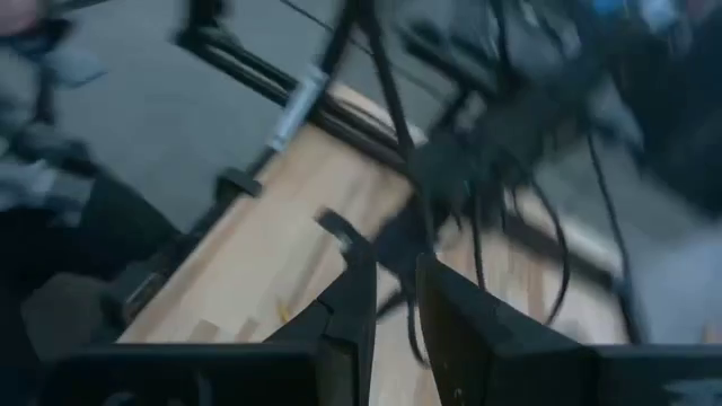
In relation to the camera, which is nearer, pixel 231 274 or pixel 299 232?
pixel 231 274

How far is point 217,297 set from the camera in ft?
1.38

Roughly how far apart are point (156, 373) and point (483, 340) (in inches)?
1.90

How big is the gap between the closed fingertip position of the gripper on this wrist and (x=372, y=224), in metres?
0.48

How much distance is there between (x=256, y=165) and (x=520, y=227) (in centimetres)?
52.5

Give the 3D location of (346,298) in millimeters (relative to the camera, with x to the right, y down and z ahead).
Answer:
(-3, 19, 75)

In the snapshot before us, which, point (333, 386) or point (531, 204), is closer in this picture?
point (333, 386)

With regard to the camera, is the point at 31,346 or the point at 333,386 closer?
the point at 333,386

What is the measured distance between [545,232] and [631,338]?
0.24 meters

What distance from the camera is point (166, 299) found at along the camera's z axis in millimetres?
397

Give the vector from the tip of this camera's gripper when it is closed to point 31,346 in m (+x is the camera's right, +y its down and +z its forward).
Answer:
(-0.306, 0.108, 0.215)

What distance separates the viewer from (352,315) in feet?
0.22

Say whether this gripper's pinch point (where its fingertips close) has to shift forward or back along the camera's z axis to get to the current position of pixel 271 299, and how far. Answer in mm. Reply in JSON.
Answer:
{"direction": "forward", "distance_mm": 337}

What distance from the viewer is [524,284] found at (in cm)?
65.5

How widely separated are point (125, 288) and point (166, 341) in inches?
2.92

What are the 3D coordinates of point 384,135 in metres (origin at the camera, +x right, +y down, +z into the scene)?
(0.045, -0.140, 0.733)

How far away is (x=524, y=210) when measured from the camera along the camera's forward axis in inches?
30.94

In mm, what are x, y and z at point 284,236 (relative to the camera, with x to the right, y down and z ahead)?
(-107, 43, 511)

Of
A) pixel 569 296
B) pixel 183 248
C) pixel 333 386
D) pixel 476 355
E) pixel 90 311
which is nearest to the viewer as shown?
pixel 333 386

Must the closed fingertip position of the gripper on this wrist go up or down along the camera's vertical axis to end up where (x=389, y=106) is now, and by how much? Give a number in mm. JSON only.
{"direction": "up", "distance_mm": 188}

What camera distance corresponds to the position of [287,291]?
0.46m

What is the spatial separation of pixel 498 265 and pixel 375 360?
0.32 m

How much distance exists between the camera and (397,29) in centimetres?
101.4

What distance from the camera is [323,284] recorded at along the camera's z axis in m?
0.49

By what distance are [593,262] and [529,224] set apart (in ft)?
0.55

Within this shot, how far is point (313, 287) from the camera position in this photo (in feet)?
1.57

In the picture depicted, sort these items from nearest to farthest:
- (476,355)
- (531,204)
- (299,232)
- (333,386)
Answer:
(333,386) → (476,355) → (299,232) → (531,204)
